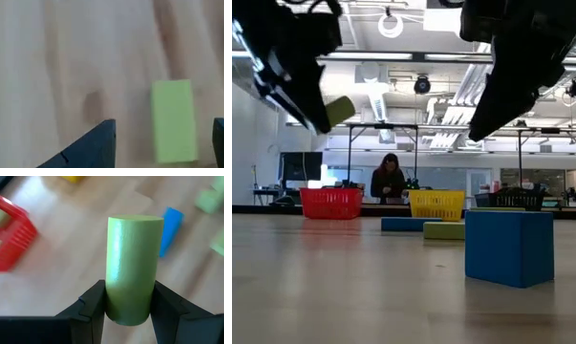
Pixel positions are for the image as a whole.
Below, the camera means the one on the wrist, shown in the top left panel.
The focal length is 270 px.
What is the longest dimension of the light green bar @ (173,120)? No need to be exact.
Probably 6 cm.
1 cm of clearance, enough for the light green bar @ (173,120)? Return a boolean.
False
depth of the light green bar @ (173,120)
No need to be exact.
Looks like 20 cm.
